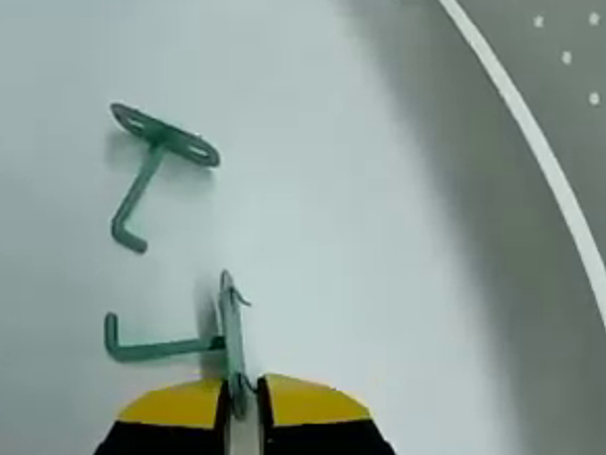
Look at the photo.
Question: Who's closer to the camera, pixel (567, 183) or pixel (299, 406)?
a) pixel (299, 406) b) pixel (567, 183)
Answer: a

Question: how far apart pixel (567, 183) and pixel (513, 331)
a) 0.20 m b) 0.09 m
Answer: b

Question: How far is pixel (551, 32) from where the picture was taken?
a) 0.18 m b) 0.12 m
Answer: a

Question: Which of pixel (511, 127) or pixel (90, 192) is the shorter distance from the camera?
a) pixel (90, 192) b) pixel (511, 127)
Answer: a

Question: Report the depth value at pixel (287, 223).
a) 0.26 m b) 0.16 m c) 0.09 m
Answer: b

